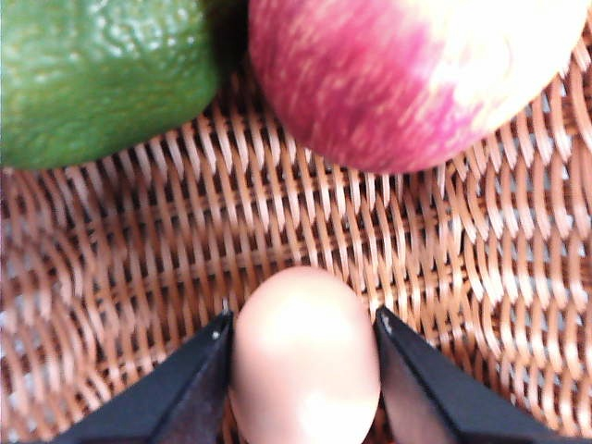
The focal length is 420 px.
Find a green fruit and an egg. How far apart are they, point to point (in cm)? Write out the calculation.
Green fruit: pixel (102, 74), depth ≈ 8.8 cm
Egg: pixel (305, 374), depth ≈ 10.6 cm
Offset across the image ≈ 8.1 cm
Depth offset = 10.6 − 8.8 = 1.8 cm
Straight-line distance = √(offset across the image² + depth offset²) = √(8.1² + 1.8²) = 8.3 cm
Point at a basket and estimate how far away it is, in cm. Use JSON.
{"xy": [128, 245], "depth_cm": 13.9}
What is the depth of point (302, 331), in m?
0.109
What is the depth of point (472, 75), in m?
0.075
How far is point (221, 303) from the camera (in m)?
0.143
